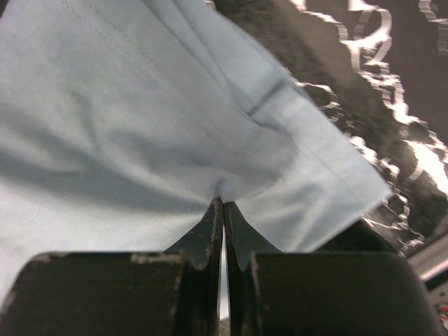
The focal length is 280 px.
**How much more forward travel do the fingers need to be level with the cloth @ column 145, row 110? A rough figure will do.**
Around 0.04 m

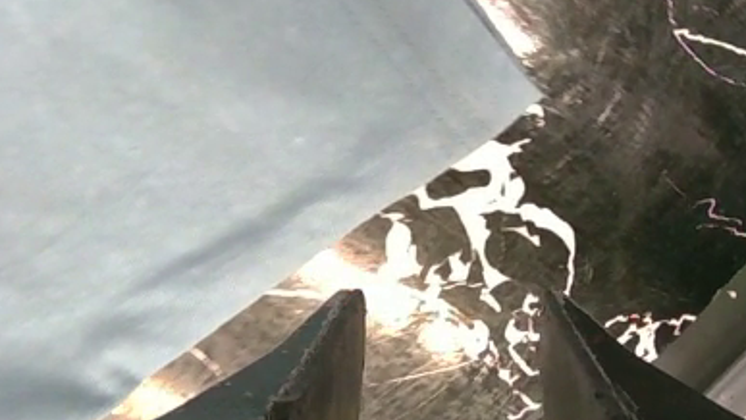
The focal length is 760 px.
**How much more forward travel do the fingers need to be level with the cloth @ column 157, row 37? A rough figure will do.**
Around 0.06 m

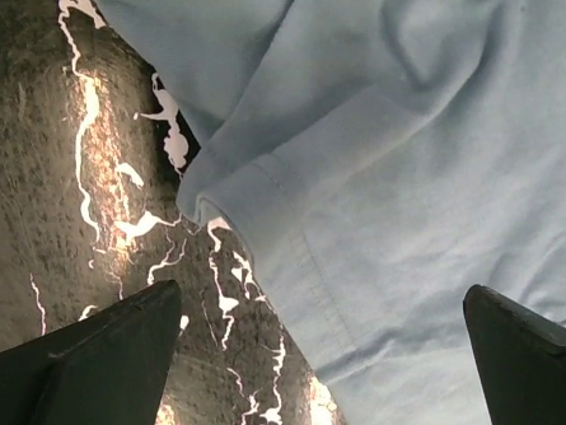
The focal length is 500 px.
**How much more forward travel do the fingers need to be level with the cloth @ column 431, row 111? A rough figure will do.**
Around 0.07 m

